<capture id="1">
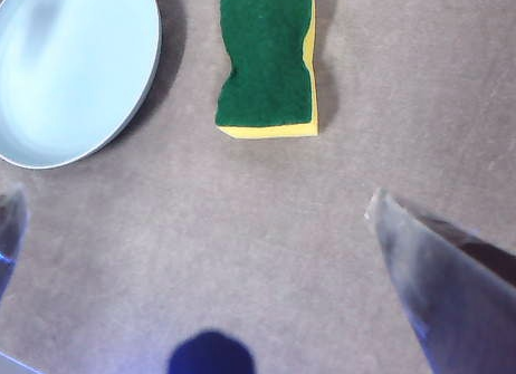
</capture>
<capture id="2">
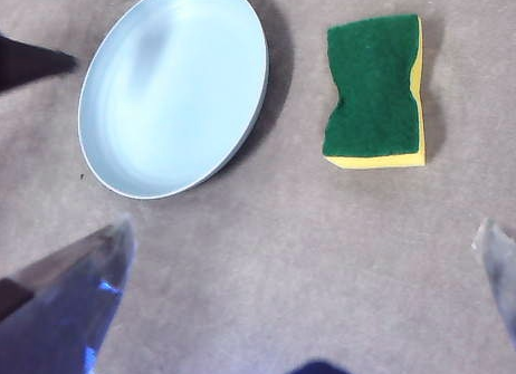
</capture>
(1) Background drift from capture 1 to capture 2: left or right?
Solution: right
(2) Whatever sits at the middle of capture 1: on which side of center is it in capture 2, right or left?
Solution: right
